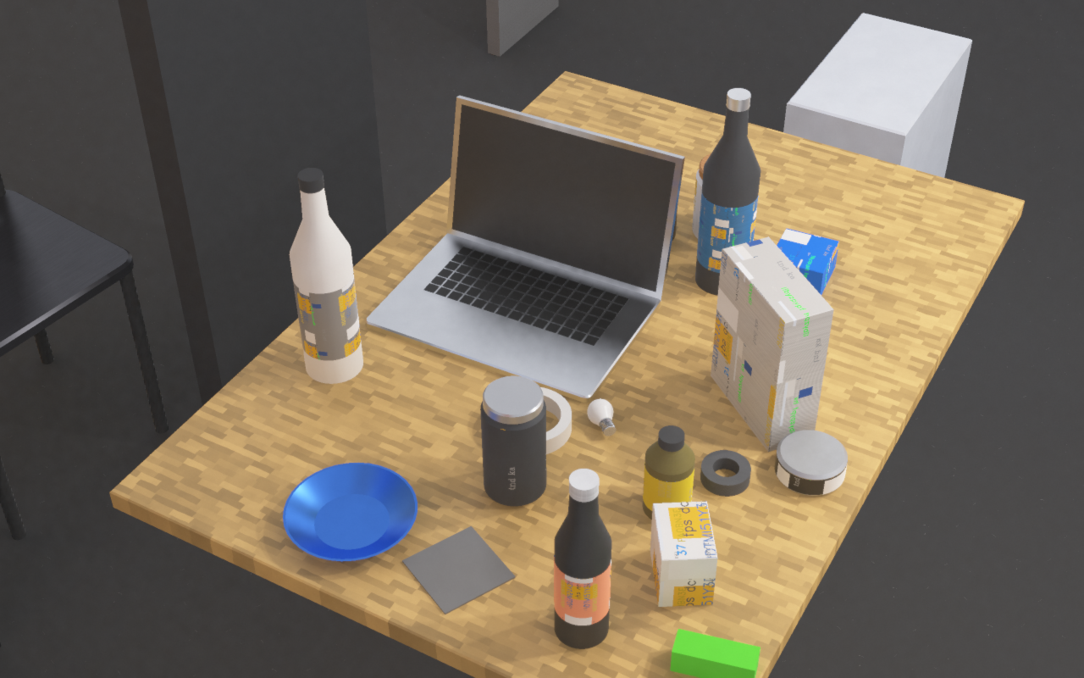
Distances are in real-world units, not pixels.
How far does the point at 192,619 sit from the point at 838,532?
150.8 cm

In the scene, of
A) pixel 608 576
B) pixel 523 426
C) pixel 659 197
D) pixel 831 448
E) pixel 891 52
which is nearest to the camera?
pixel 608 576

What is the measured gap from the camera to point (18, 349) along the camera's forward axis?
3.418m

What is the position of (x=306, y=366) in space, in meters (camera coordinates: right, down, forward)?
(-0.307, 0.036, 1.946)

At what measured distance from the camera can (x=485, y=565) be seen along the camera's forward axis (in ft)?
5.574

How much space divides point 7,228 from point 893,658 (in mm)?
1921

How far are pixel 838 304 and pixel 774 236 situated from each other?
6.88 inches

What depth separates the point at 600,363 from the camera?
1.951 meters

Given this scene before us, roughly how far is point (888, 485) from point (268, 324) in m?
1.325

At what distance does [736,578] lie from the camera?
1.686 meters

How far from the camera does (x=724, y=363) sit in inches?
74.59

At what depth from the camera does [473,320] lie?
2019mm

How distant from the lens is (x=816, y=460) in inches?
70.03

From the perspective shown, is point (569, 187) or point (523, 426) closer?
point (523, 426)

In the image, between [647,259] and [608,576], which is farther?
[647,259]

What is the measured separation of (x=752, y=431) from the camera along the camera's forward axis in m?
1.868

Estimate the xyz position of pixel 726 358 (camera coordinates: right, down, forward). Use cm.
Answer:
(23.3, 2.4, 188.6)
